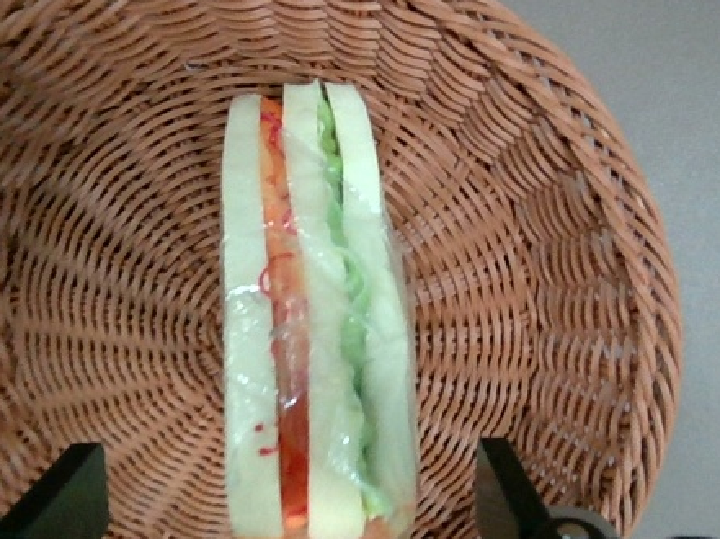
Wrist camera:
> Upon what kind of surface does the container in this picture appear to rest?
It appears to rest on a plain grey surface.
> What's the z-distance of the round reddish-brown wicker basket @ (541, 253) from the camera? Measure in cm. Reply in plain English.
From where the picture was taken, the round reddish-brown wicker basket @ (541, 253) is about 24.3cm away.
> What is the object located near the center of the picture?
A wrapped sandwich
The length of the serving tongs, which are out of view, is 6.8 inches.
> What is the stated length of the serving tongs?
6.8 inches
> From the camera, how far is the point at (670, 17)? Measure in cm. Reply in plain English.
The distance between the lens and the point at (670, 17) is 24.4cm.
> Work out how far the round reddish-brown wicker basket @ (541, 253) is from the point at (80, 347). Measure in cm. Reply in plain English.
A string stretched from the round reddish-brown wicker basket @ (541, 253) to the point at (80, 347) would measure 19.1cm.
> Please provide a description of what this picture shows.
A sandwich with pale bread and orange-red and green fillings, in clear wrapping, lies in a round brown wicker basket, with dark gripper fingers visible at the lower edge.
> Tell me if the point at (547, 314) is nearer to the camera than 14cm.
no
